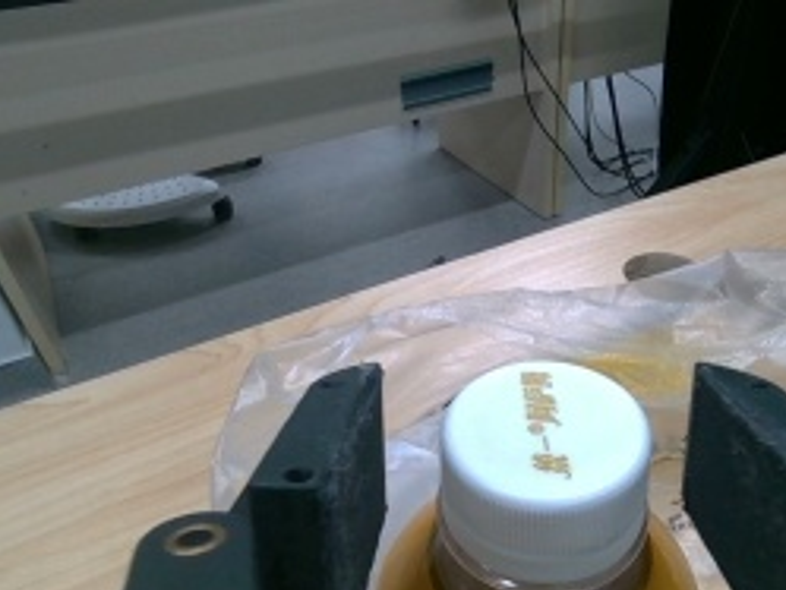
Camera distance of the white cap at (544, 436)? 95 mm
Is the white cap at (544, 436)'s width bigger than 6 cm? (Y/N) N
